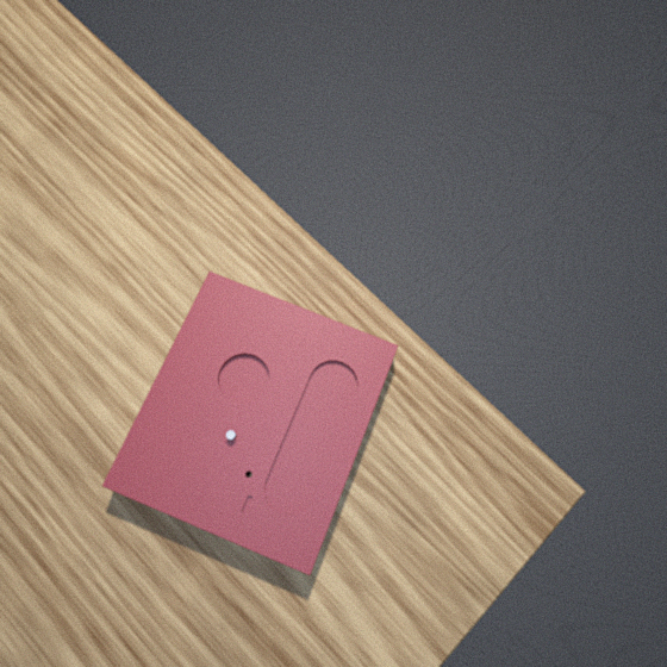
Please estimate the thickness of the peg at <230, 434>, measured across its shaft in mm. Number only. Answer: 7
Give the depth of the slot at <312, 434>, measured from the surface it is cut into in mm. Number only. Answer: 5
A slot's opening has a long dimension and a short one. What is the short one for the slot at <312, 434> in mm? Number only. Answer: 43
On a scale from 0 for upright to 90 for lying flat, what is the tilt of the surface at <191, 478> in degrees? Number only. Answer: 90
